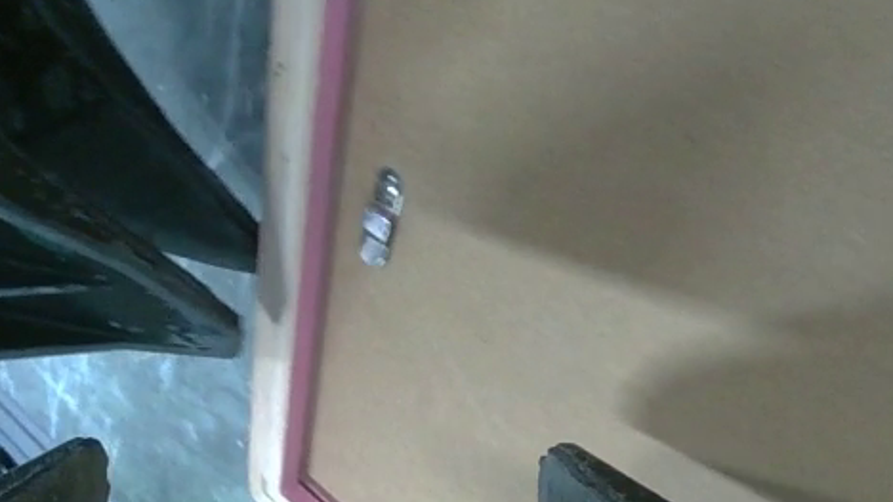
fingertip-nearest of the brown backing board seen at (x=758, y=123), the small metal clip seen at (x=382, y=214)	the small metal clip
